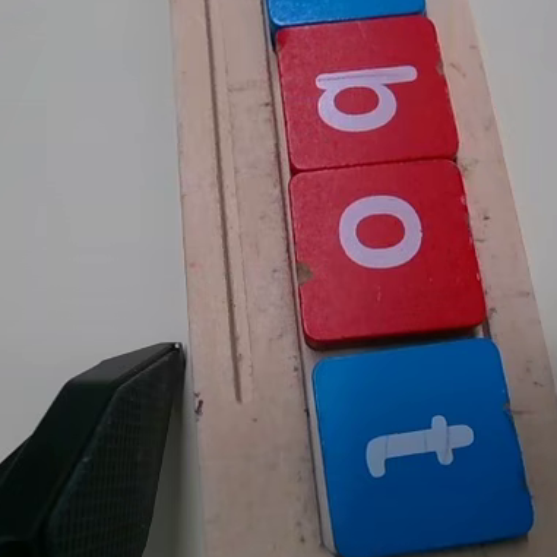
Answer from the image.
Prompt: Which way should the camera turn, right or left, for the blue block at [442, 486] to leave the frame before whatever is at the centre of the current view does?
A. right
B. left
Response: B

Prompt: Taking the top-left corner as the origin, which would have the maximum y pixel coordinate, the blue block at [442, 486] or the red block at [364, 86]?
A. the red block
B. the blue block
Response: B

Prompt: To centre the blue block at [442, 486] in a zoomed-in view, which direction should the image itself be dragged, right or left?
A. right
B. left
Response: B

